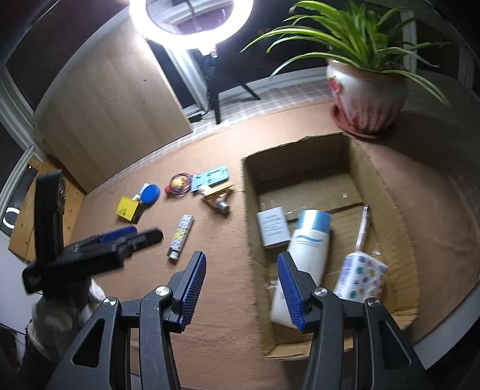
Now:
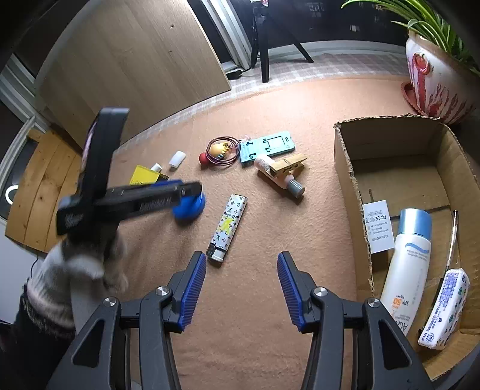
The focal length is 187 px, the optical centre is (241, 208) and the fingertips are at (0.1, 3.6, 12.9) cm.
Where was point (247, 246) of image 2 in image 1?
[192, 248]
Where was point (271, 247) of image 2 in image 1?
[206, 247]
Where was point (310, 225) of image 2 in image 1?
[232, 231]
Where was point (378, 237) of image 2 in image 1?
[273, 233]
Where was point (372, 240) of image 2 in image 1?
[267, 235]
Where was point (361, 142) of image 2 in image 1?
[271, 166]
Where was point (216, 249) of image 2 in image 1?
[172, 251]
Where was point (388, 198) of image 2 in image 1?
[293, 205]
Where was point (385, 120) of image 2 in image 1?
[285, 147]
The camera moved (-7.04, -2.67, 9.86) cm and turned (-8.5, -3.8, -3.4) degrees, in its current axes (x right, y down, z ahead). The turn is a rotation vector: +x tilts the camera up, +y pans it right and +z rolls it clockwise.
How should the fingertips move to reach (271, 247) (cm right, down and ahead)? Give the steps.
Match in image 1: (206, 247)
Lens distortion: small
Without the rotation = (206, 247) rotated by (8.5, 3.8, 3.4) degrees = (218, 217)
Shift in x = 218 − 271 = -53 px
Pixels from centre = 218 − 241 = -23 px
Depth = (focal length × move right − pixels from centre × move ahead) ÷ shift = (187 × (-7.04) − (-23) × 9.86) ÷ (-53) = (-1316.48 − (-226.78)) ÷ (-53) = -1089.7 ÷ (-53) = 20.6 cm
Right of the camera = (x − centre x) × depth ÷ focal length = (271 − 241) × 20.6 ÷ 187 = 3.3 cm
Down from the camera = (y − centre y) × depth ÷ focal length = (247 − 208) × 20.6 ÷ 187 = 4.3 cm
Offset = (right, down, depth) − fingertips = (3.3, 4.3, 20.6) − (0.1, 3.6, 12.9) = (3.2, 0.7, 7.7) cm
Between the fingers? no
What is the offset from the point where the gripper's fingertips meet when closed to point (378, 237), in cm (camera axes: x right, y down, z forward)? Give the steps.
Match in image 1: (273, 233)
Lens distortion: too large to triangulate
Depth by eye ≈ 13.7 cm
Right of the camera ≈ 12.7 cm
Down from the camera ≈ 2.6 cm
Offset = (right, down, depth) − fingertips = (12.7, 2.6, 13.7) − (0.1, 3.6, 12.9) = (12.6, -1.0, 0.8) cm
Between the fingers? no
